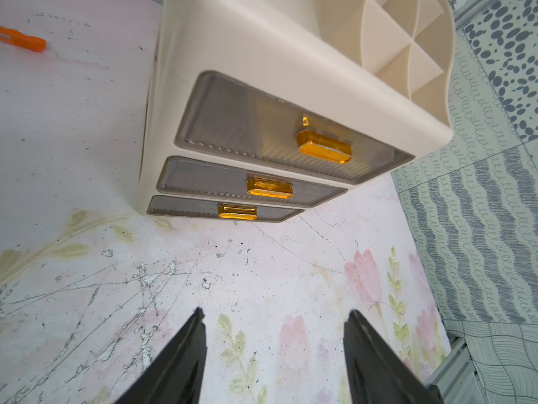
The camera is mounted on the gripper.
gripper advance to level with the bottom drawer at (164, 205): 15 cm
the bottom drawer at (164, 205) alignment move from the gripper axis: left by 12 cm, then down by 3 cm
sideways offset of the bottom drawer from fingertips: left by 12 cm
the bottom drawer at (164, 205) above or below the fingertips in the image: above
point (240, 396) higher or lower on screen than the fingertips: lower
